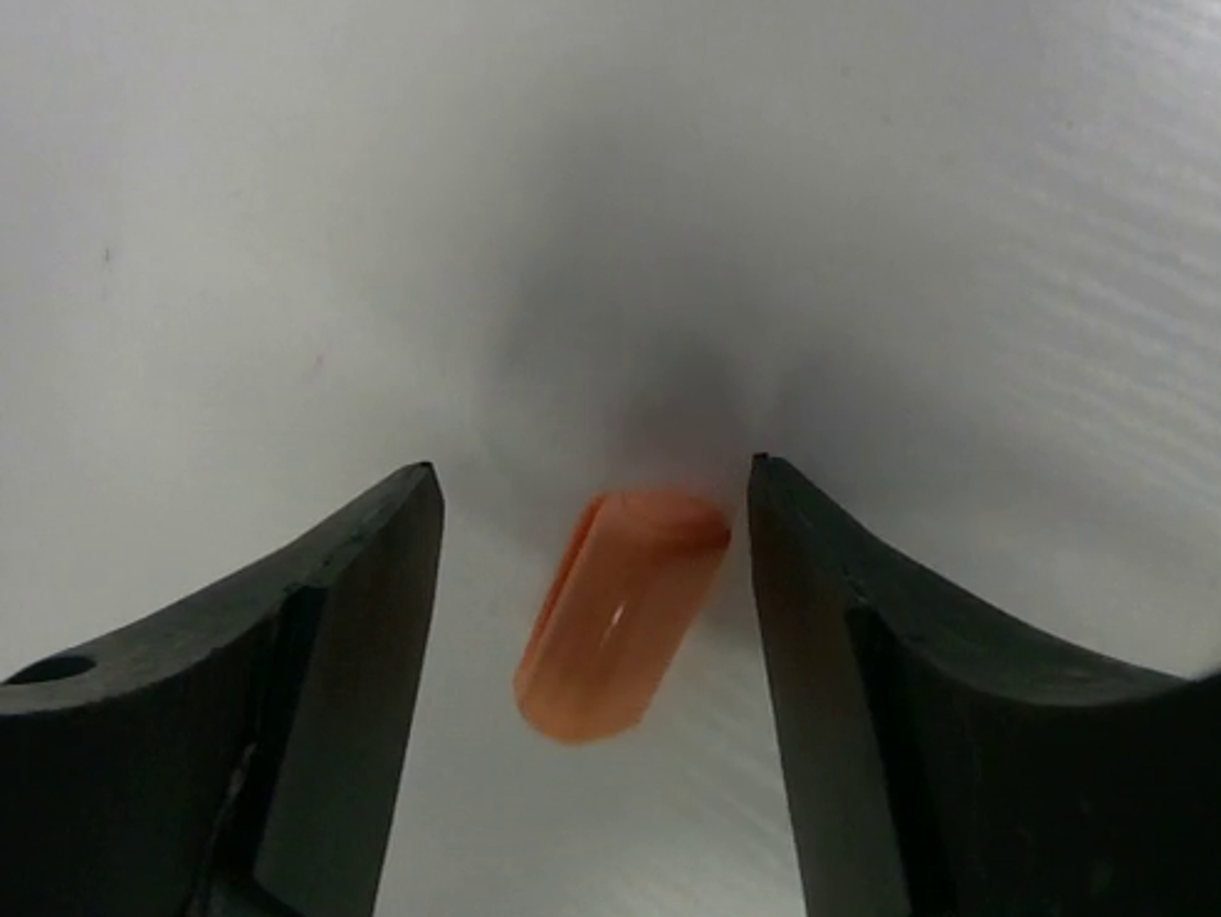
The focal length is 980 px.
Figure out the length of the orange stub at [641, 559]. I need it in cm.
approx. 4.1 cm

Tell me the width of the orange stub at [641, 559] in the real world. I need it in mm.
approx. 21 mm

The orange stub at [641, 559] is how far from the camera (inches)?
approx. 5.6 in

